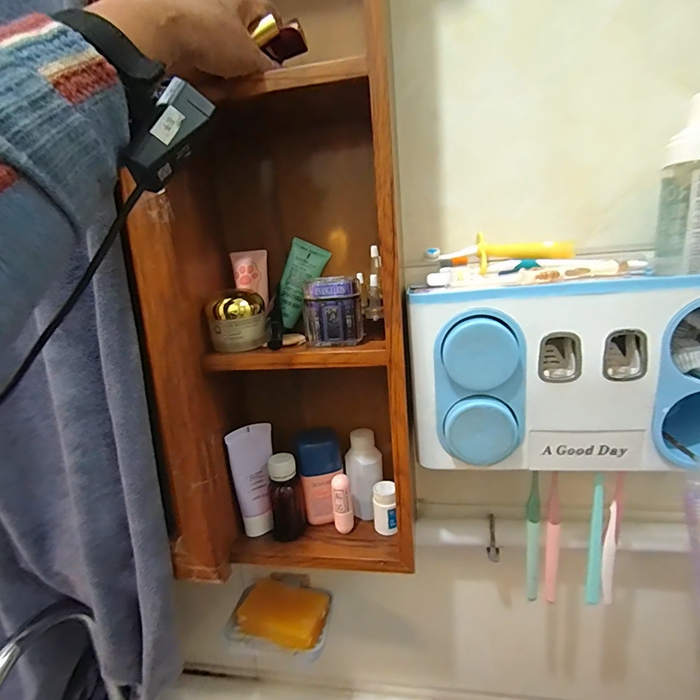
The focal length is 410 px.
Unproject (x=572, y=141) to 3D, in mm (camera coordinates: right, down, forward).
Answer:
(225, -211, 412)

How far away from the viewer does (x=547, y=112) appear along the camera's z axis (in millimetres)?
409

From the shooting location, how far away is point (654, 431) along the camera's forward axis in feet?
1.185

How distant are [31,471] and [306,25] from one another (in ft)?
1.758

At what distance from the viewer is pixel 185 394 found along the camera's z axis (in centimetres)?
38.5

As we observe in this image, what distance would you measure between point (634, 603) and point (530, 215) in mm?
485

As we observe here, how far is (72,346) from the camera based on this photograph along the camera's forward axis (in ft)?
1.194

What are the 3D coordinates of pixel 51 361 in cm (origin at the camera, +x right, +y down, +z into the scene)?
(-26.6, 1.0, 36.3)

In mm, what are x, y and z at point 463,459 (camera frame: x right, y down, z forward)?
(108, 105, 388)

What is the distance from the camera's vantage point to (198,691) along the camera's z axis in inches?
24.97

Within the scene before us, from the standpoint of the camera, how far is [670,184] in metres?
0.369

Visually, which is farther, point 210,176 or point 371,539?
point 371,539

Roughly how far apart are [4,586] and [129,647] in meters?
0.156

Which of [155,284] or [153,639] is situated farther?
[153,639]

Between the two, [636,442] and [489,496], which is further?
[489,496]

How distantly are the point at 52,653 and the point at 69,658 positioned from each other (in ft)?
0.099

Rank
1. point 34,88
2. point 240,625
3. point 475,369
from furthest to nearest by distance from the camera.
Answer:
point 240,625, point 475,369, point 34,88

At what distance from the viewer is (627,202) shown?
414mm

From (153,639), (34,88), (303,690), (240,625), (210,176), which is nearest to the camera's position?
(34,88)

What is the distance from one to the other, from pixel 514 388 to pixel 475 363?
1.69 inches

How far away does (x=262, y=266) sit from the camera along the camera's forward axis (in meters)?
0.452

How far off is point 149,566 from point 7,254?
1.141 ft

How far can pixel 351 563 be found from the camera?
16.90 inches
